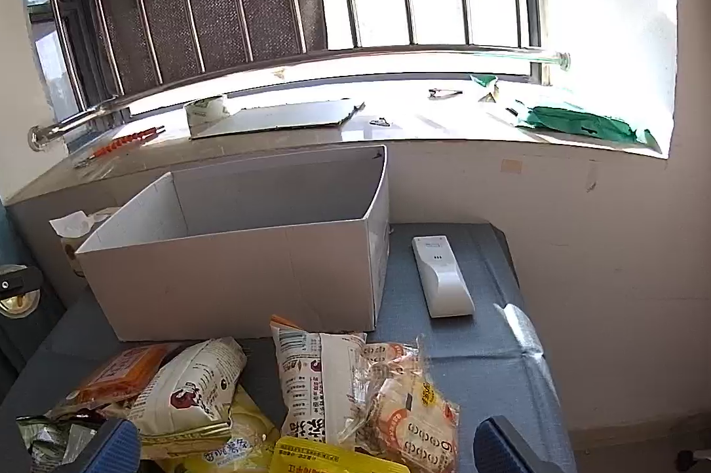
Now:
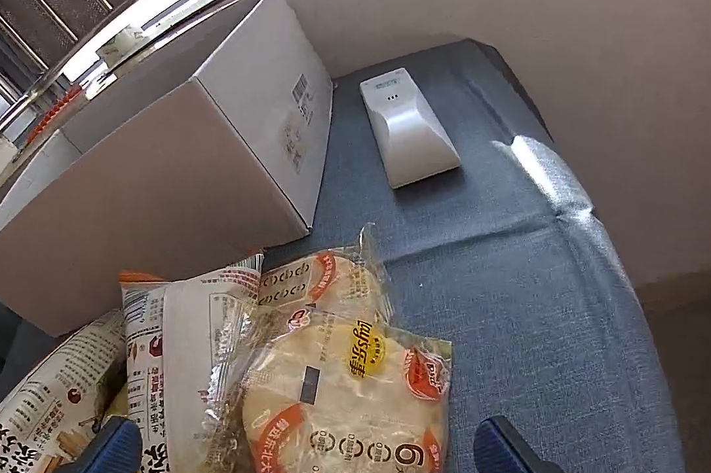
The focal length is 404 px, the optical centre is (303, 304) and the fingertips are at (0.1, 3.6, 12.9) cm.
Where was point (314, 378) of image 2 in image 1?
[410, 400]
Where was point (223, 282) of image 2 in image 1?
[353, 342]
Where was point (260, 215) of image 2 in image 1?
[355, 310]
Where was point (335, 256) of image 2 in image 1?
[402, 347]
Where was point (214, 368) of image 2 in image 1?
[354, 385]
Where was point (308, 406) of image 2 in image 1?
[408, 411]
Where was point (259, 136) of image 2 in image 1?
[373, 263]
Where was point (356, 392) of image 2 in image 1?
[424, 412]
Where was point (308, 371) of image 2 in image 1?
[408, 396]
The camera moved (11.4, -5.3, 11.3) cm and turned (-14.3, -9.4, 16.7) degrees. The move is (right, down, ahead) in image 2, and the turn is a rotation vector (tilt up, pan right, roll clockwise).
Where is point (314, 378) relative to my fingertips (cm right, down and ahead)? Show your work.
Same point in image 1: (410, 400)
Lens distortion: small
Without the rotation = (410, 400) rotated by (14.3, 9.4, -16.7) degrees = (491, 255)
Disparity in x = 491 − 314 = 177 px
Pixels from centre = 491 − 303 = 188 px
Depth = (focal length × move right − pixels from centre × move ahead) / disparity = (404 × 11.4 − 188 × 11.3) / 177 = (4605.6 − 2124.4) / 177 = 2481.2 / 177 = 14.0 cm
Right of the camera = (x − centre x) × depth / focal length = (314 − 303) × 14.0 / 404 = 0.4 cm
Down from the camera = (y − centre y) × depth / focal length = (378 − 304) × 14.0 / 404 = 2.6 cm
Offset = (right, down, depth) − fingertips = (0.4, 2.6, 14.0) − (0.1, 3.6, 12.9) = (0.3, -1.0, 1.1) cm
If I closed now, would that point be between the fingertips? maybe
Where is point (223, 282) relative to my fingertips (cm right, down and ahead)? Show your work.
Same point in image 1: (353, 342)
Lens distortion: small
Without the rotation = (353, 342) rotated by (14.3, 9.4, -16.7) degrees = (417, 214)
Disparity in x = 417 − 223 = 194 px
Pixels from centre = 417 − 303 = 114 px
Depth = (focal length × move right − pixels from centre × move ahead) / disparity = (404 × 11.4 − 114 × 11.3) / 194 = (4605.6 − 1288.2) / 194 = 3317.4 / 194 = 17.1 cm
Right of the camera = (x − centre x) × depth / focal length = (223 − 303) × 17.1 / 404 = -3.4 cm
Down from the camera = (y − centre y) × depth / focal length = (282 − 304) × 17.1 / 404 = -0.9 cm
Offset = (right, down, depth) − fingertips = (-3.4, -0.9, 17.1) − (0.1, 3.6, 12.9) = (-3.5, -4.5, 4.2) cm
If I closed now, would that point be between the fingertips? no
